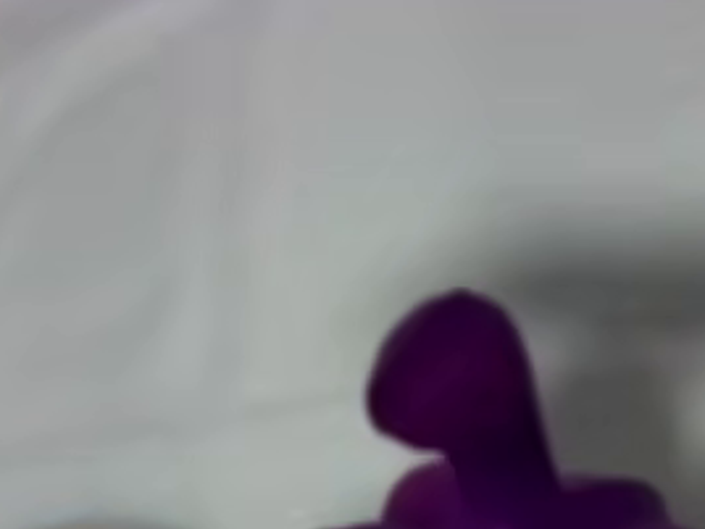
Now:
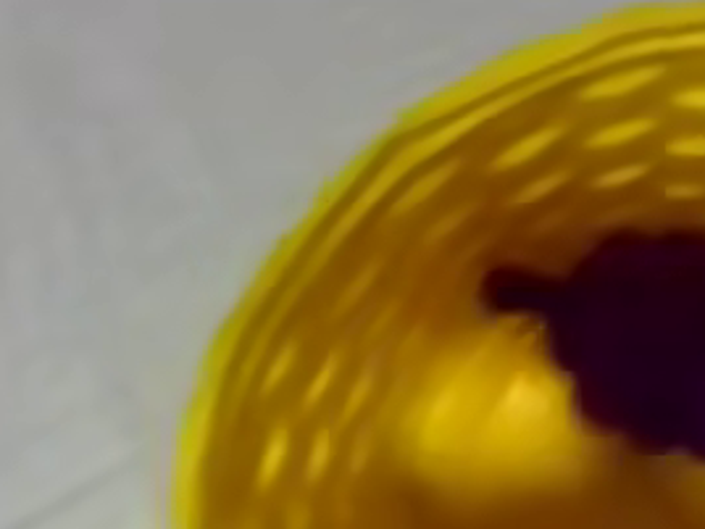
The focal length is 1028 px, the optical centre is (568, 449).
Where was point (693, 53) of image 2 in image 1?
out of view
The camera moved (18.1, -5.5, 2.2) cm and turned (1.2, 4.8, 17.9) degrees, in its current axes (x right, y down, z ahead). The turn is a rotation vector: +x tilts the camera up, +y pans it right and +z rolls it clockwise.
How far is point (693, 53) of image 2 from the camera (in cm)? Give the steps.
Same point in image 1: out of view, so can't triangulate
Depth: about 20.5 cm
